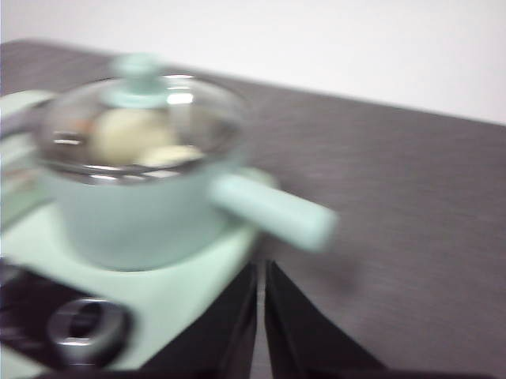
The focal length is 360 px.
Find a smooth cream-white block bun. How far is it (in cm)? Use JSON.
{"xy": [125, 133], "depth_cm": 29.9}
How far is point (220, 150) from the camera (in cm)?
23.9
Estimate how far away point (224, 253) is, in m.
0.280
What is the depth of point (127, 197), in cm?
22.1
